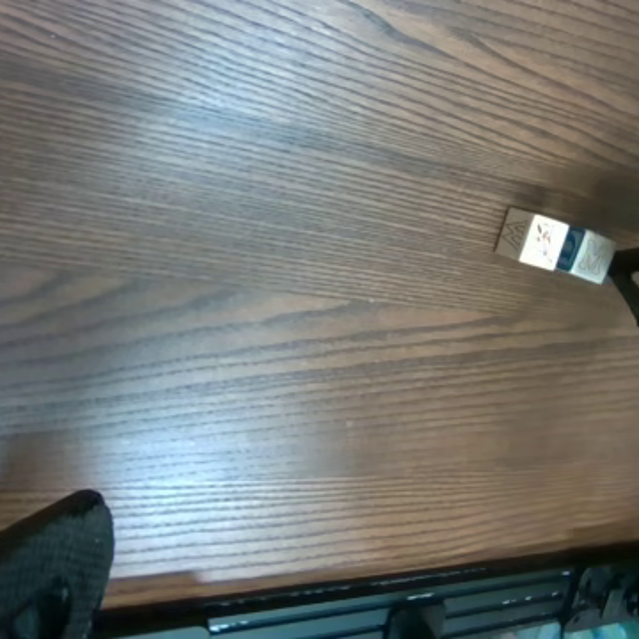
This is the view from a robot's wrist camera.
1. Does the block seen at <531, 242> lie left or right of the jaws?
Relative to my fingers, the block seen at <531, 242> is on my right.
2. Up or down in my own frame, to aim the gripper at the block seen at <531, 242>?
To aim directly at the block seen at <531, 242>, the end effector must shift, in its own frame, down.
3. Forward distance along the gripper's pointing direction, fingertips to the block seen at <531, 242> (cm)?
For the fingertips to be even with the block seen at <531, 242>, the arm must advance 26.7 cm.
